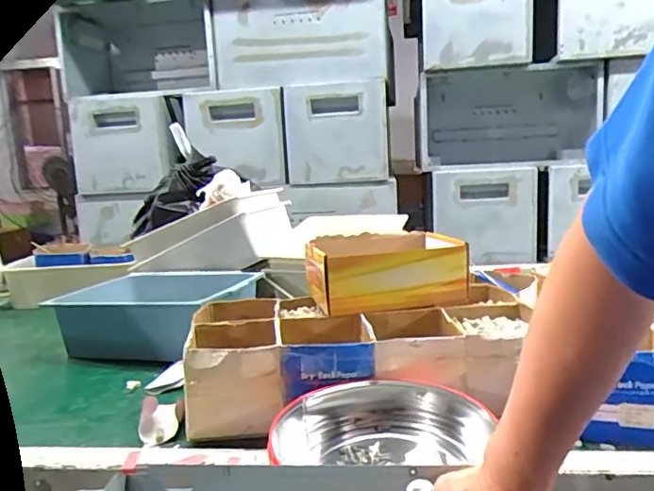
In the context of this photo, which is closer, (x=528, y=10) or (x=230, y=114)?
(x=528, y=10)

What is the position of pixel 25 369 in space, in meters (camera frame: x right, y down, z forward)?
(-0.576, 0.237, 1.046)

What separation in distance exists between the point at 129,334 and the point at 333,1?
3.790ft

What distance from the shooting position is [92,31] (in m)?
2.005

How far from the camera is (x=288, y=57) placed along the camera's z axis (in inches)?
67.24

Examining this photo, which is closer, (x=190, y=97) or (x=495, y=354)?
(x=495, y=354)

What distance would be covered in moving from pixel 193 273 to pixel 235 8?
0.907 m

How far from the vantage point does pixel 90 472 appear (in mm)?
653

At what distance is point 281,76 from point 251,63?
9.9cm

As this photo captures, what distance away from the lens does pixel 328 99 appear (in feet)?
5.560

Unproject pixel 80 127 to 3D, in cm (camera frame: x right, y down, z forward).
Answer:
(-79.0, -37.7, 175.9)

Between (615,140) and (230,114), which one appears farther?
(230,114)

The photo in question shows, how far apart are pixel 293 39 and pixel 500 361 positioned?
1302 mm

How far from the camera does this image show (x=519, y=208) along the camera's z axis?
5.423ft

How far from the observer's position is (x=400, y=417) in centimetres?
70.6

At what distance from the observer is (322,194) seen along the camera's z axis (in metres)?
1.685

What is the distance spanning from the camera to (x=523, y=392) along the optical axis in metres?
0.363

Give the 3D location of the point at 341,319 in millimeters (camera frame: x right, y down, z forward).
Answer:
(21, 112, 827)

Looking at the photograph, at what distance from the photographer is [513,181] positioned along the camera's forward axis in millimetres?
1650

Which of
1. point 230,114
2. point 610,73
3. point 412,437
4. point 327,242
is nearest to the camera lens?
point 412,437

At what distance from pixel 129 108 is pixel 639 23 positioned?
1518 mm

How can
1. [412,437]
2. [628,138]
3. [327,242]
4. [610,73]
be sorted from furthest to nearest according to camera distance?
1. [610,73]
2. [327,242]
3. [412,437]
4. [628,138]

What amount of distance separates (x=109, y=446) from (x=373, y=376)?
0.356 metres
